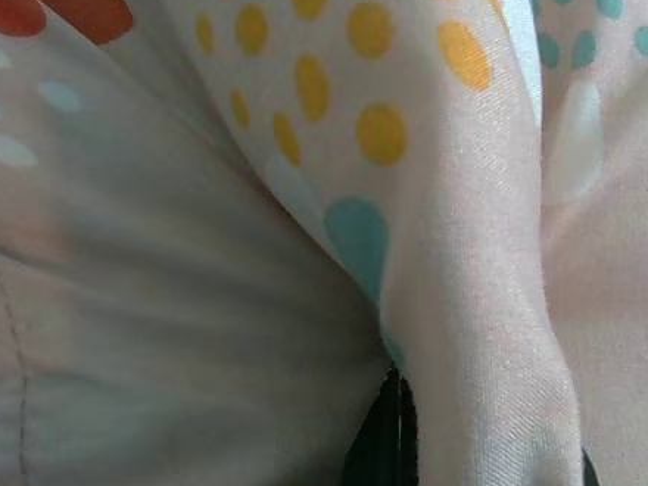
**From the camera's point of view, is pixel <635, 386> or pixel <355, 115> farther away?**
pixel <635, 386>

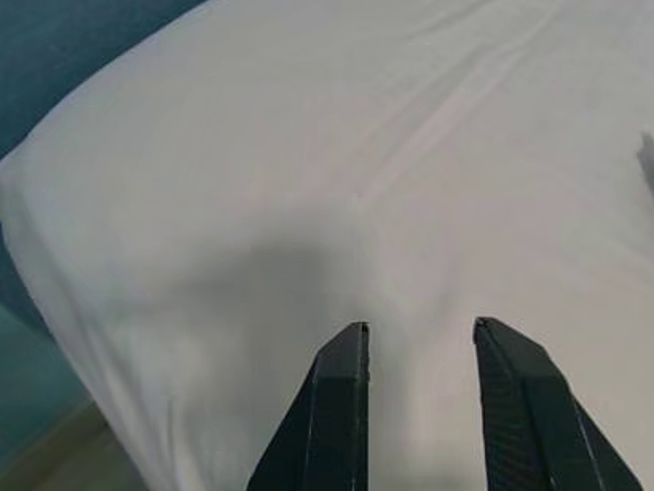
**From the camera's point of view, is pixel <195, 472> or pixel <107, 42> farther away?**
pixel <107, 42>

